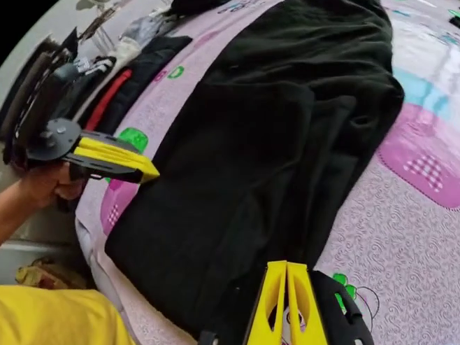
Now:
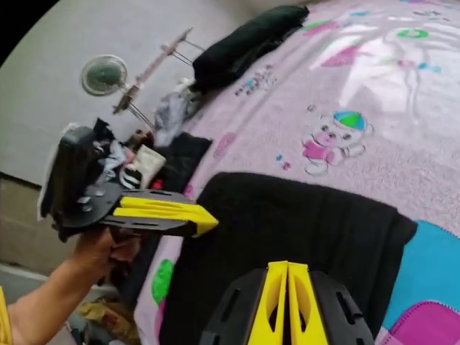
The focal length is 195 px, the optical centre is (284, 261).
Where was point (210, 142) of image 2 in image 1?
[190, 39]
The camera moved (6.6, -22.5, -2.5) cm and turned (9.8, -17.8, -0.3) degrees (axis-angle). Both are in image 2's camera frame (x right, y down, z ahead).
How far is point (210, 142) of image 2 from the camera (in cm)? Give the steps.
In image 1: (190, 39)
Lens distortion: too large to triangulate
Depth by eye ≈ 48.0 cm
